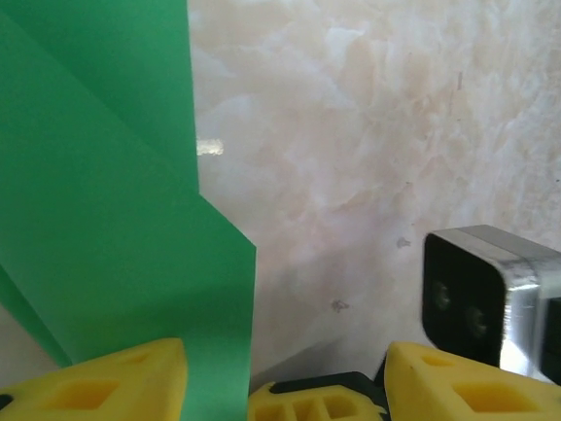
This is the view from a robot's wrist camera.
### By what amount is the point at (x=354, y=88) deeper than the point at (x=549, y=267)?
62 mm

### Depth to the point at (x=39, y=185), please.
76 mm

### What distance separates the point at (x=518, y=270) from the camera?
90 mm

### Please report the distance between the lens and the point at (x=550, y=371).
89 mm

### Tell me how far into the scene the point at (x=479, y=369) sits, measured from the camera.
73 mm

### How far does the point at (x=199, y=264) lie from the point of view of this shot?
89 mm

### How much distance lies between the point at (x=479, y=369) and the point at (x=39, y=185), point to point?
94 mm

